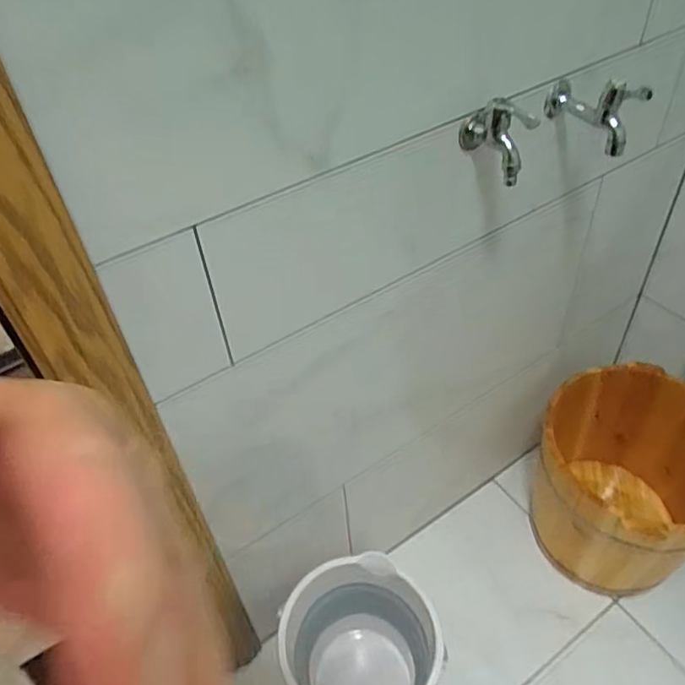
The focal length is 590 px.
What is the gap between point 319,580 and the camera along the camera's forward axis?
1.088 meters

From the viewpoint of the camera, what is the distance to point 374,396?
907 mm

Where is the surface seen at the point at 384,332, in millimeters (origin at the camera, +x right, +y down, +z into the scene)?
(58, -14, 828)

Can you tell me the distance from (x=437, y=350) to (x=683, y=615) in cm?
94.0

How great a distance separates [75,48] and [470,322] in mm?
663

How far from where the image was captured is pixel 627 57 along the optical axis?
2.735ft

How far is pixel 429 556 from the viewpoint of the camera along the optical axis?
1.371m

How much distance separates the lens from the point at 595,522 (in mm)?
1117

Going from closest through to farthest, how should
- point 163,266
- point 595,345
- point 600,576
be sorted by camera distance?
point 163,266 → point 600,576 → point 595,345

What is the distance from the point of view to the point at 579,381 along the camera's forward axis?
1.264 m

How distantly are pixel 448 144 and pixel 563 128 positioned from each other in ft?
0.733

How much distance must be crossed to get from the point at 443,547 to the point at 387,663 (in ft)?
0.912

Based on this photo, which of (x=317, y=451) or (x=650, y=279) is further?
(x=650, y=279)

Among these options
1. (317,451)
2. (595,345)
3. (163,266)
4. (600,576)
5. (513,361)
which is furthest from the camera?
(595,345)

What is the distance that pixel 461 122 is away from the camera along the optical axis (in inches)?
27.20

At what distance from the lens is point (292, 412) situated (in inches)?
32.20

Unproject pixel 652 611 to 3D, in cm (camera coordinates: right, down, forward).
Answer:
(69.0, 59.7, 137.5)

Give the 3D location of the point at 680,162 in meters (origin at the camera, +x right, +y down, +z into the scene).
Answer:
(0.617, -0.329, 1.086)

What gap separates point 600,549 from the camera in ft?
3.792

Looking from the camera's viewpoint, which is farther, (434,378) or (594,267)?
(594,267)

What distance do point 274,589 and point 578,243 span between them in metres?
0.852

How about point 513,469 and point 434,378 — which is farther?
point 513,469

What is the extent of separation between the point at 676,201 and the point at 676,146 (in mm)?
151
